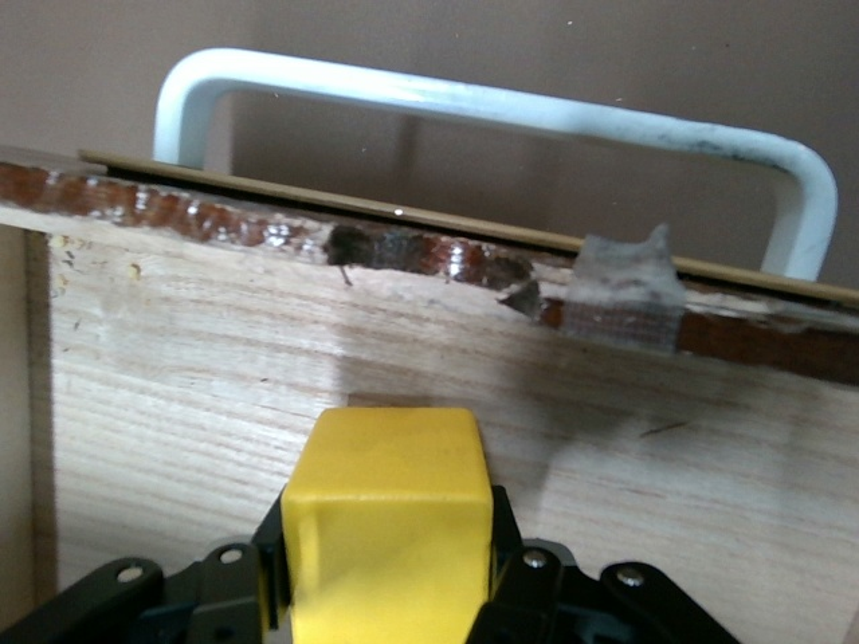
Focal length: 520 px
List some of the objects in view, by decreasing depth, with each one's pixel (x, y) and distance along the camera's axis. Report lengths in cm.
- wooden drawer: [161, 387], 19.0 cm
- white metal handle: [801, 234], 12.0 cm
- gray tape piece: [628, 294], 9.3 cm

